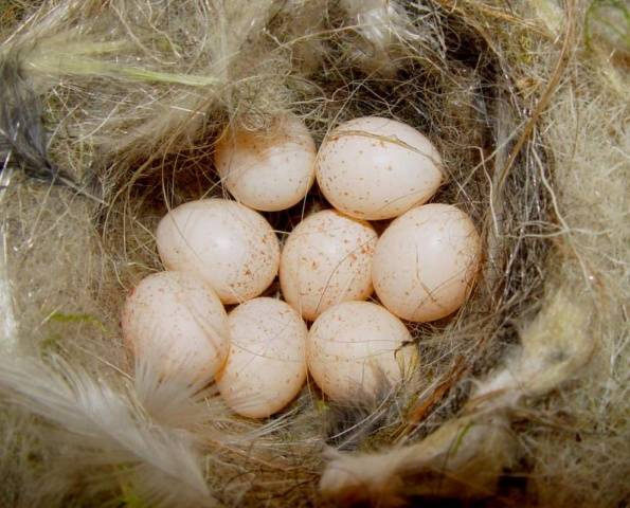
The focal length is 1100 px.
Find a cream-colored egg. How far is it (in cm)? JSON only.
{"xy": [377, 168], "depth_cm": 13.6}
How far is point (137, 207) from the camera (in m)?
0.144
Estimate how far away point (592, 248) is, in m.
0.122
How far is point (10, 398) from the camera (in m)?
0.121
